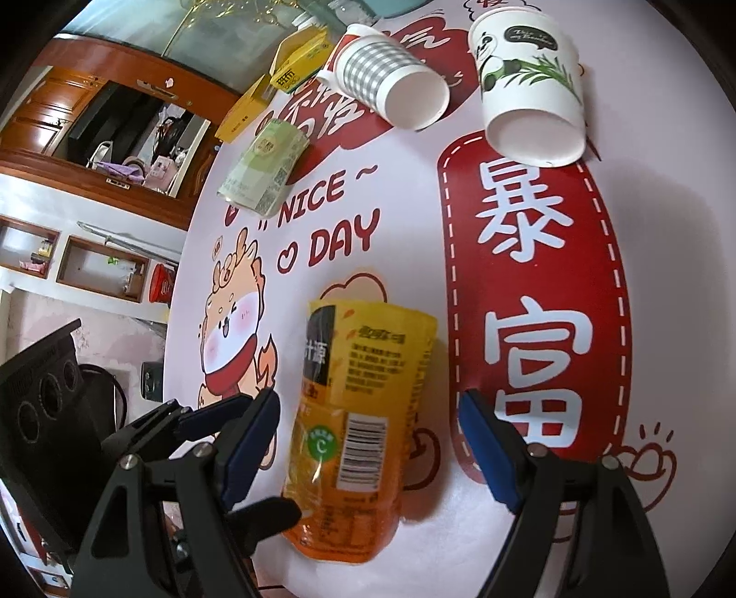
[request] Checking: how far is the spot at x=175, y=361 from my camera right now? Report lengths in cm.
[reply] Approximately 43.9cm.
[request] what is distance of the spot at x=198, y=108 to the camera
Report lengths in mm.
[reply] Approximately 532mm.
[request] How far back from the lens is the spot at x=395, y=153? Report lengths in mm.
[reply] Approximately 191mm.
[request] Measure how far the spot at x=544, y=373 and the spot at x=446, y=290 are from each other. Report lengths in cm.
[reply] Approximately 6.8cm.
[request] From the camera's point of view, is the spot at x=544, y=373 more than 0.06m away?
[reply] Yep.
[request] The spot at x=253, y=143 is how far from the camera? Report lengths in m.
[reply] Approximately 0.237m.
